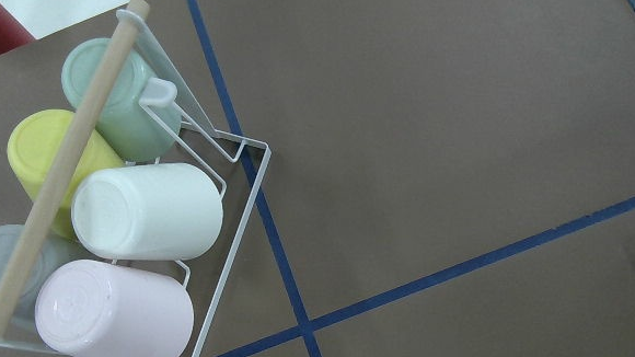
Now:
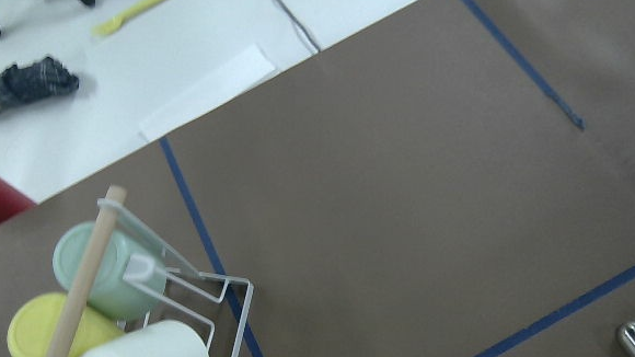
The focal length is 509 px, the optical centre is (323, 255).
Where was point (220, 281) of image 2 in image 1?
[236, 142]
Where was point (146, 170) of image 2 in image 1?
[165, 13]
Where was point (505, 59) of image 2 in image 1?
out of view
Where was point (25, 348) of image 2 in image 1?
[28, 161]
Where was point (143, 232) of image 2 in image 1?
[165, 58]
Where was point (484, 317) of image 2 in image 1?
[511, 211]
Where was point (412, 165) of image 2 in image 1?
[458, 44]
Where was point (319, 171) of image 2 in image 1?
[356, 37]
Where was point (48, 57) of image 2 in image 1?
out of view
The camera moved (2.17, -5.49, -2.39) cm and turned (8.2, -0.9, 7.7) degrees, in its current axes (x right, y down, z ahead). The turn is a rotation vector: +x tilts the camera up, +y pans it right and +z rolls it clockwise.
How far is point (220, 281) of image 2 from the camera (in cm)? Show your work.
Match in image 1: (236, 142)
Lens distortion: small
Corrected for the turn = (236, 142) rotated by (-8.2, 0.9, -7.7) degrees = (237, 228)
Parallax in y = 228 - 281 = -53 px
Pixels from centre = 228 - 255 = -27 px
Depth = (focal length * move down - pixels from centre * move ahead) / parallax = (509 * (-5.49) - (-27) * (-2.39)) / (-53) = (-2794.41 - 64.53) / (-53) = -2858.94 / (-53) = 53.9 cm
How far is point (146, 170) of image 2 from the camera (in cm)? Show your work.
Match in image 1: (165, 13)
Lens distortion: small
Corrected for the turn = (165, 13) rotated by (-8.2, 0.9, -7.7) degrees = (157, 119)
Parallax in y = 119 - 170 = -51 px
Pixels from centre = 119 - 255 = -136 px
Depth = (focal length * move down - pixels from centre * move ahead) / parallax = (509 * (-5.49) - (-136) * (-2.39)) / (-51) = (-2794.41 - 325.04) / (-51) = -3119.45 / (-51) = 61.2 cm
